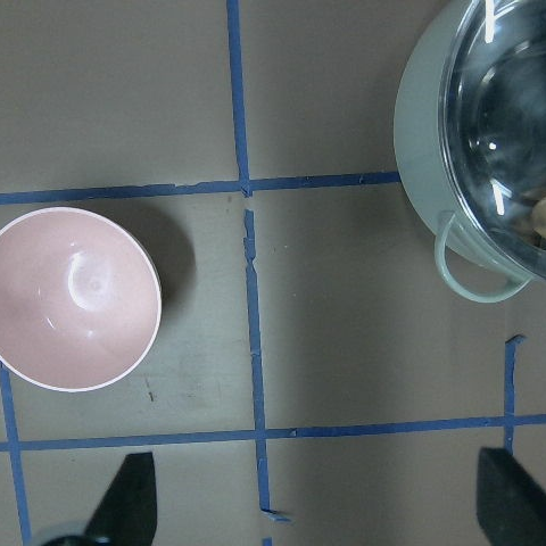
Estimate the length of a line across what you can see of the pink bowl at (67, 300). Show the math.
Actual span: about 14.8 cm
Opposite edges: (0, 232), (135, 367)
Span in pixels = sqrt((135 - 0)^2 + (367 - 232)^2) = 191 px
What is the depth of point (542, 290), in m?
0.485
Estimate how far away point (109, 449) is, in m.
0.513
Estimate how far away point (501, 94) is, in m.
0.414
